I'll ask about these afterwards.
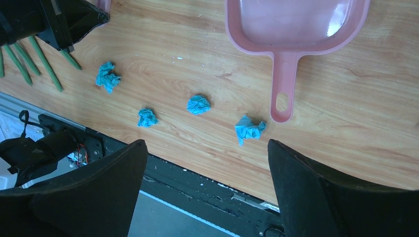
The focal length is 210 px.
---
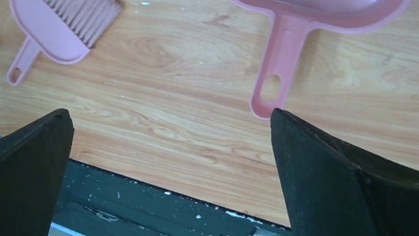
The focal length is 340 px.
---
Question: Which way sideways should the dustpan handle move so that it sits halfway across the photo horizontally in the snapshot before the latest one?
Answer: Left

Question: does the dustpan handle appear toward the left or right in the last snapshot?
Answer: Right

